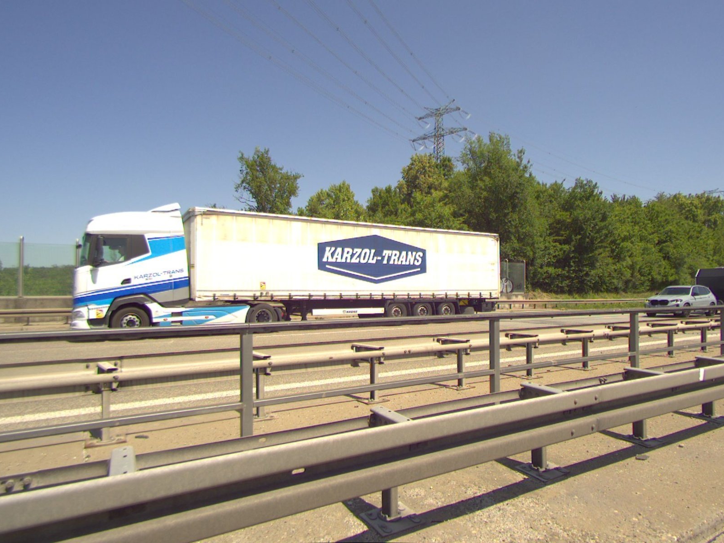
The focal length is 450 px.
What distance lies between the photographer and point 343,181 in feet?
180

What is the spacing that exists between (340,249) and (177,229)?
5.70 metres

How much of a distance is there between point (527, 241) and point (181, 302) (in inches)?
1240

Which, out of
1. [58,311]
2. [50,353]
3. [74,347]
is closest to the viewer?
[50,353]

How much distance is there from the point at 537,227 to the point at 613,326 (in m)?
31.5

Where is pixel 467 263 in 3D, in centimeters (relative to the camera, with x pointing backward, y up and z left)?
(-2002, 34, -474)

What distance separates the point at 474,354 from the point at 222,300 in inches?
355

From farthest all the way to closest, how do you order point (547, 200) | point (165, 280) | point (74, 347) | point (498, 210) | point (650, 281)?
point (650, 281) → point (547, 200) → point (498, 210) → point (165, 280) → point (74, 347)

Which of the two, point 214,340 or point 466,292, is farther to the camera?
point 466,292

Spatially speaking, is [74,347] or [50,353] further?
[74,347]

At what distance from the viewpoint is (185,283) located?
45.5 ft

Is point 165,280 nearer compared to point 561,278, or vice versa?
point 165,280

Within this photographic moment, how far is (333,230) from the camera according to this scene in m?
16.6

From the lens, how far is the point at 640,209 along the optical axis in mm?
56737

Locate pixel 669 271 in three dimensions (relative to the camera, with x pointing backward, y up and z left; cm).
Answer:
(-5632, -5, -3905)

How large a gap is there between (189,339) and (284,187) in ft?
115

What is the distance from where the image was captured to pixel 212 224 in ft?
47.1

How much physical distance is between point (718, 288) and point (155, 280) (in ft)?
97.0

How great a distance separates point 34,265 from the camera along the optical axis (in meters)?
19.3

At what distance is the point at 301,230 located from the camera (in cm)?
1589

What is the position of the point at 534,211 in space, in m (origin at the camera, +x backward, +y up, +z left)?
(-42.28, 5.49, -16.37)

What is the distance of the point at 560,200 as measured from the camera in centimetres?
4498

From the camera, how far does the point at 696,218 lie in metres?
72.0
